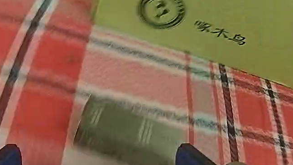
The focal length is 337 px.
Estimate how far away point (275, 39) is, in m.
0.237
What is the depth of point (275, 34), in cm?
23.4
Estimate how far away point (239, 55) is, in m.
0.257
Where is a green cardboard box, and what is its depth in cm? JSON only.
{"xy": [239, 24], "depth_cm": 23.4}
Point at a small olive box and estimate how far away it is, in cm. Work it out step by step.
Position in the image: (126, 142)
Edges: (120, 161), (139, 114)
Apparent span = √((139 − 120)² + (161 − 114)²) = 51 px
Real span ≈ 2.9 cm
Distance from the camera = focal length × real span ÷ apparent span = 337 × 2.9 ÷ 51 = 19.2 cm
